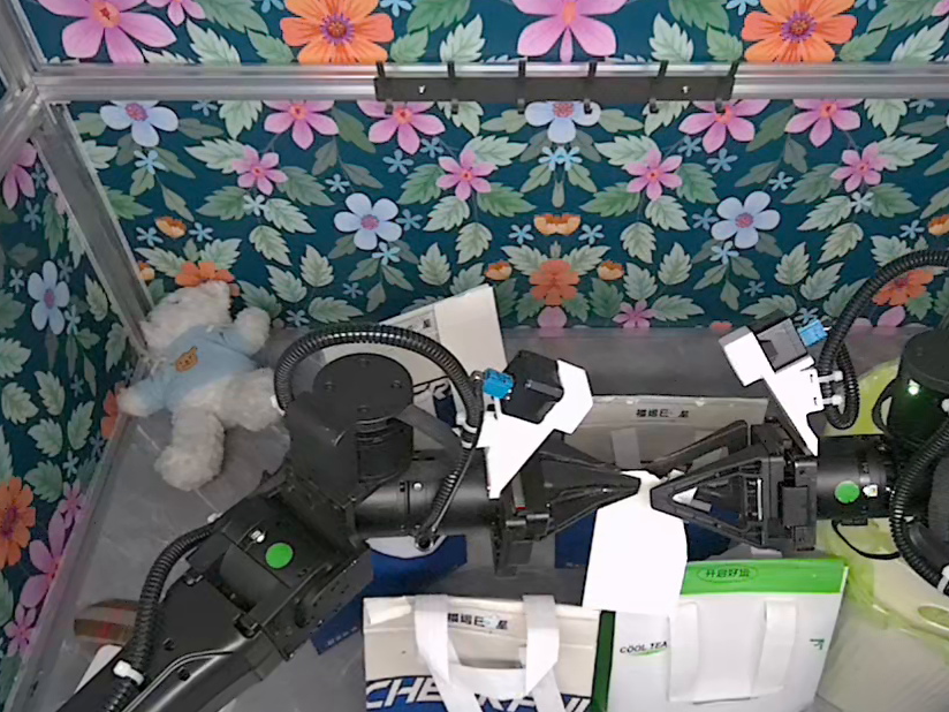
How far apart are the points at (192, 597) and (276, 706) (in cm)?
47.7
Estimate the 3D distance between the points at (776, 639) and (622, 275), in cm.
60.8
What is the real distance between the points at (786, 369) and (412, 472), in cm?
24.7
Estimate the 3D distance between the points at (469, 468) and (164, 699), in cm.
21.2
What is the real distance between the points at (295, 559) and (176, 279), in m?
0.837
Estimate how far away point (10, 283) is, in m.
0.957
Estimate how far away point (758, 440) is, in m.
0.561
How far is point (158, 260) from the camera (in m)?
1.166
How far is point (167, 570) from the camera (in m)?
0.473
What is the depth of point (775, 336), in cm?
53.7
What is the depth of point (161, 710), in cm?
43.4
